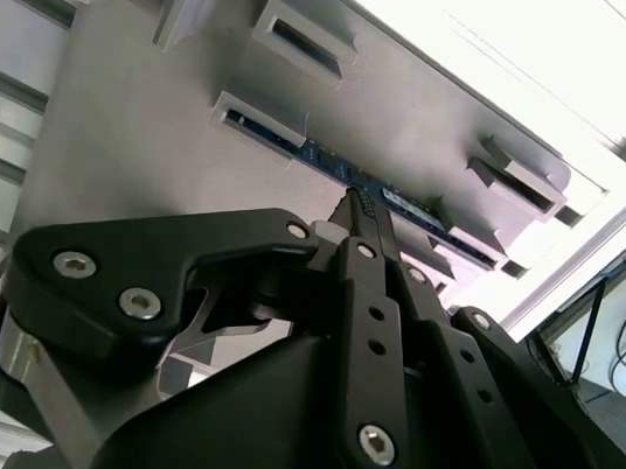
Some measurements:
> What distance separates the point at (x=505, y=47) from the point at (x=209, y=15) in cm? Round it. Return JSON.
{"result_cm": 12}
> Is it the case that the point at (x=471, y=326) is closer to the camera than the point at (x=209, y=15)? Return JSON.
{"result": true}
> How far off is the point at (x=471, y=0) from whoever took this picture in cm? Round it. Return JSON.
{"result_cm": 18}
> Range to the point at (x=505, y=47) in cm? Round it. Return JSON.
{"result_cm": 19}
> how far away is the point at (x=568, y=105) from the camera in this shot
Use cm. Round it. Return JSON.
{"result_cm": 20}
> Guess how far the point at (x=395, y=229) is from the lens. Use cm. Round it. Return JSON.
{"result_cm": 23}
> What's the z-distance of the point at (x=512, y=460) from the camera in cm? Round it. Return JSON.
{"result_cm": 7}
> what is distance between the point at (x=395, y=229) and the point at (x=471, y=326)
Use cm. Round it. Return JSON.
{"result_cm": 11}
